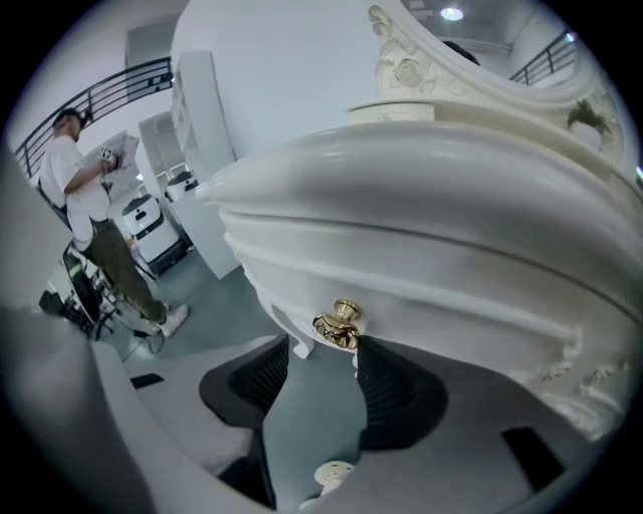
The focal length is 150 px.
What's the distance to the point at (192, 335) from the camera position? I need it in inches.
The distance from the camera to the point at (192, 335) is 31.5 in.
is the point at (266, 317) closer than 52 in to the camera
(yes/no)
yes
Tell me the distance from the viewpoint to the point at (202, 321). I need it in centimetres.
Along the camera's viewing axis, the point at (202, 321) is 88.8 cm out.
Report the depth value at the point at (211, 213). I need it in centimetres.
Along the camera's viewing axis, the point at (211, 213) is 100.4 cm out.
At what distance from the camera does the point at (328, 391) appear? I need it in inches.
The z-distance from the camera to the point at (328, 391) is 18.7 in.
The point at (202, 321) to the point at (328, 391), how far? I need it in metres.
From the point at (202, 321) to the point at (328, 391) it is 0.984 m.
